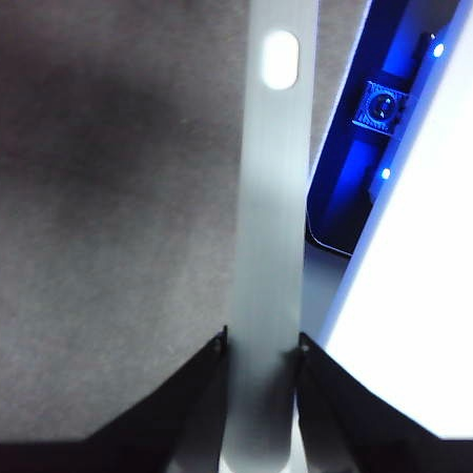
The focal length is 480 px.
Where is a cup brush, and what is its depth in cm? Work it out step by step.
Position in the image: (269, 210)
Endpoints: (236, 238), (302, 243)
Span in pixels = sqrt((302 - 236)^2 + (243 - 238)^2) = 66 px
Actual span ≈ 1.6 cm
Distance = focal length * actual span / span in pixels = 480 * 1.6 / 66 = 11.6 cm
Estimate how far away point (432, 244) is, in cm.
25.2
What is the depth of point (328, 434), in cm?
9.3
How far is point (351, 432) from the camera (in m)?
0.081
